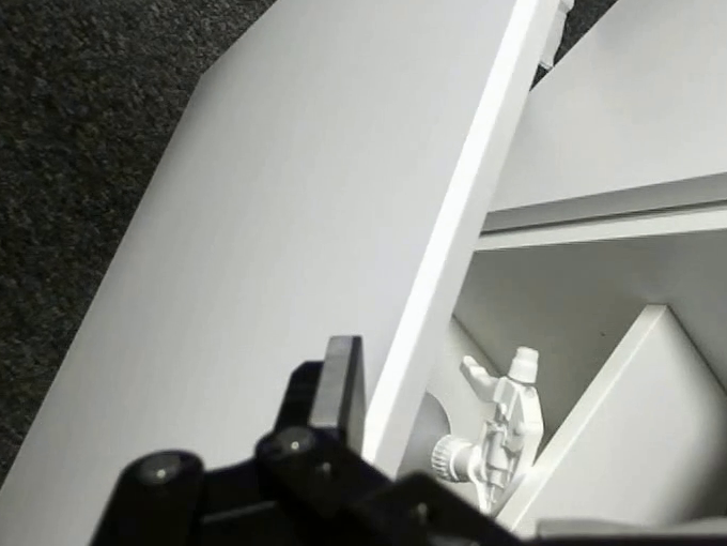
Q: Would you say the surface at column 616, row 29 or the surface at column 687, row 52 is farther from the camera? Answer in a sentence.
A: Between the surface at column 616, row 29 and the surface at column 687, row 52, the one lying at greater depth is the surface at column 616, row 29.
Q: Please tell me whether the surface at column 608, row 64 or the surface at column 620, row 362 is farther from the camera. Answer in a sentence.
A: As for the surface at column 608, row 64 and the surface at column 620, row 362, the farther away is the surface at column 608, row 64.
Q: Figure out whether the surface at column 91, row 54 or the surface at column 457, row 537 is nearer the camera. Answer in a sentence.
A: Of the surface at column 91, row 54 and the surface at column 457, row 537, the one nearer the lens is the surface at column 457, row 537.
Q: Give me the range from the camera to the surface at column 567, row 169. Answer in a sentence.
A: By my estimate, the surface at column 567, row 169 is 22.4 inches from the camera.
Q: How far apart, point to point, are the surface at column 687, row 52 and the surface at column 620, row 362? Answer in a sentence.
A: From the surface at column 687, row 52 to the surface at column 620, row 362 it is 11.4 inches.
